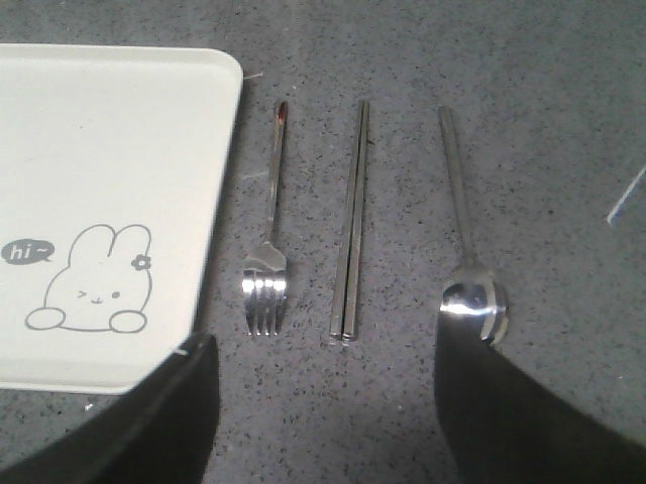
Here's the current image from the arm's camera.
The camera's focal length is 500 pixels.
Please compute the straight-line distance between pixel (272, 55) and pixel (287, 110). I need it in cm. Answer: approx. 6.5 centimeters
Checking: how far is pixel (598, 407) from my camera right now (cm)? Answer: approx. 24.9 centimeters
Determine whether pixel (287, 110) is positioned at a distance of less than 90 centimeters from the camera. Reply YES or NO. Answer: YES
